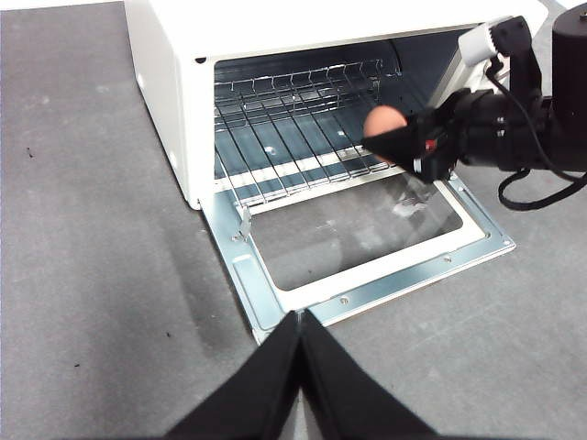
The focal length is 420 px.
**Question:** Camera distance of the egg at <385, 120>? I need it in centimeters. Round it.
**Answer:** 42

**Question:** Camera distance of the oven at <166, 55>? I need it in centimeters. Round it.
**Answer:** 30

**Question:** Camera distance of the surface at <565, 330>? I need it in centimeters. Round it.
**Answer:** 44

